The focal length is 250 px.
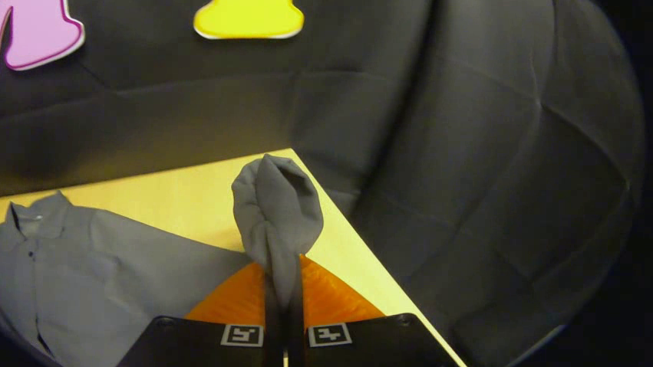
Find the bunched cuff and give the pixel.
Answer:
(276, 212)

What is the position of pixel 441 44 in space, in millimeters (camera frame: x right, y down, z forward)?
(275, -325, 419)

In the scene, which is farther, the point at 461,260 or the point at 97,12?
the point at 461,260

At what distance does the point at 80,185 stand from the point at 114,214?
0.564 ft

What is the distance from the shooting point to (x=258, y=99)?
420mm

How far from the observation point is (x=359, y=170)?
0.633m

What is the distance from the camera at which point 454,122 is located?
0.471m

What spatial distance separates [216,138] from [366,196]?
1.378 feet

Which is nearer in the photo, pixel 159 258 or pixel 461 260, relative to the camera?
pixel 159 258

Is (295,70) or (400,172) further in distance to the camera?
(400,172)

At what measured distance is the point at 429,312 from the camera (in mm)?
583

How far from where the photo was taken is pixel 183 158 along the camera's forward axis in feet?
1.433

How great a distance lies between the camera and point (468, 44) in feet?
1.264

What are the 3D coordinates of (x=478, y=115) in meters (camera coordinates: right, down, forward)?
(0.333, -0.146, 0.435)

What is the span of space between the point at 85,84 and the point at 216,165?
33.2 cm

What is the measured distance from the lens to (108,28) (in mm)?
162

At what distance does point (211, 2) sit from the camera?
227 mm

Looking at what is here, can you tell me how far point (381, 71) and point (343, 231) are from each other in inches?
15.20
